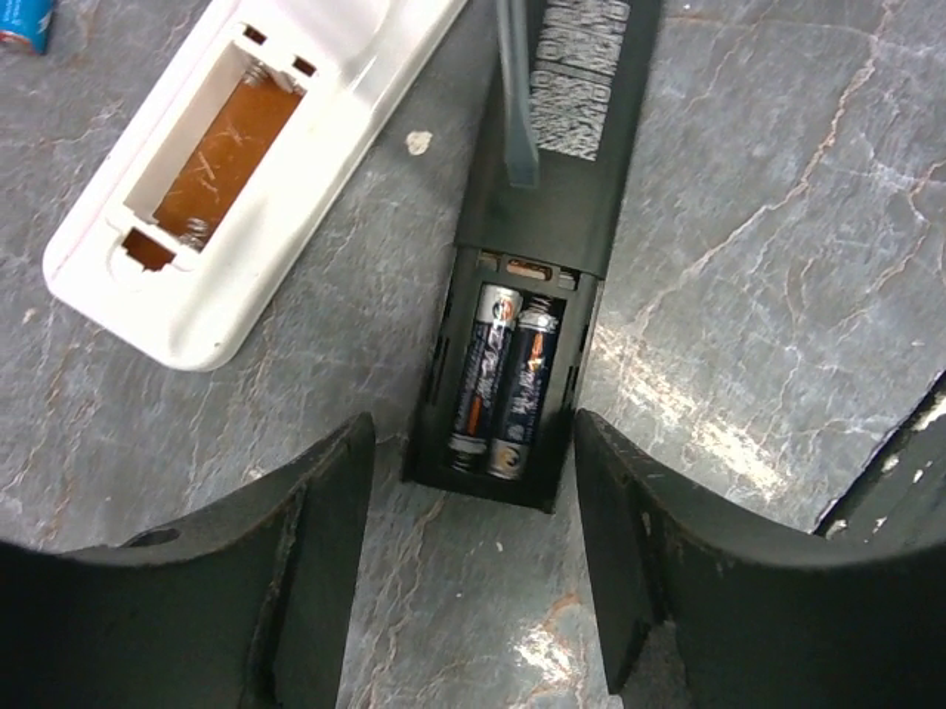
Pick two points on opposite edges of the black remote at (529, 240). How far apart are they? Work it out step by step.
Real span ≈ 3.8 cm
Endpoints: (457, 225), (610, 257)
Span in the image = √((610 - 457)² + (257 - 225)²) = 156 px
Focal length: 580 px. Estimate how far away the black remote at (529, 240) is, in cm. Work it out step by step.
Distance from the camera = focal length · real span / span in the image = 580 · 3.8 / 156 = 14.1 cm
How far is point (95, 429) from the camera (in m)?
0.150
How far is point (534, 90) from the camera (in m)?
0.142
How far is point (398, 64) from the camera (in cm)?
13.9
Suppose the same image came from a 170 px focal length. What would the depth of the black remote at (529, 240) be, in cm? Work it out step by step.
Distance from the camera = focal length · real span / span in the image = 170 · 3.8 / 156 = 4.1 cm
